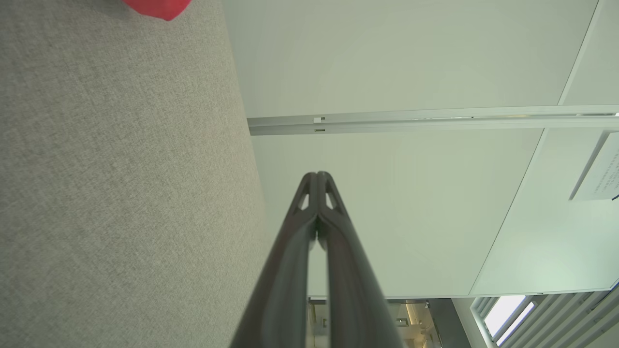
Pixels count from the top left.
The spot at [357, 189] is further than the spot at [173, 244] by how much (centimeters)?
66.4 centimetres
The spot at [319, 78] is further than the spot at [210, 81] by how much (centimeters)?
39.7 centimetres
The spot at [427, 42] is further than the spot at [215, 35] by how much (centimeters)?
30.4 centimetres
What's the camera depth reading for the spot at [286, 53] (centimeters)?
64.9 centimetres
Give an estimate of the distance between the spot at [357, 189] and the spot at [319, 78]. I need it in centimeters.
41.9 centimetres
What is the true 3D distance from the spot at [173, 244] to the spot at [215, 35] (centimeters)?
25.9 centimetres
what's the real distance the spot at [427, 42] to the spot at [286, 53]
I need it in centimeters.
37.4 centimetres
